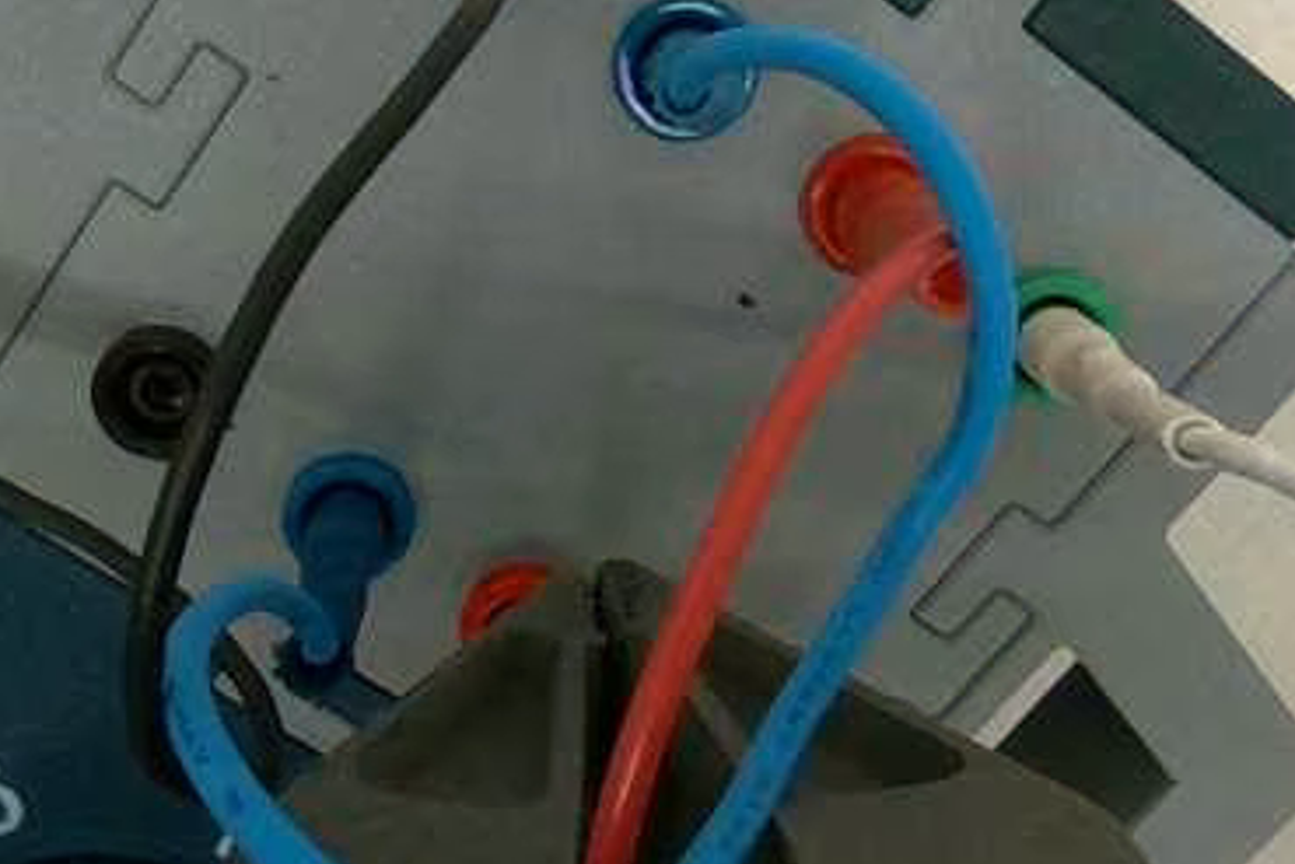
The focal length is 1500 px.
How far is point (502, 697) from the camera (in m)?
0.104
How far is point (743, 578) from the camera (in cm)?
16.0
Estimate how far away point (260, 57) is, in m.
0.142
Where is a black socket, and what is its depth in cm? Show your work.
Position in the image: (152, 369)
Endpoints: (123, 446), (167, 328)
Span in the image = sqrt((167 - 123)^2 + (446 - 328)^2) = 126 px
Physical span: about 1.3 cm
Depth = focal length * physical span / span in the image = 1500 * 1.3 / 126 = 15.5 cm
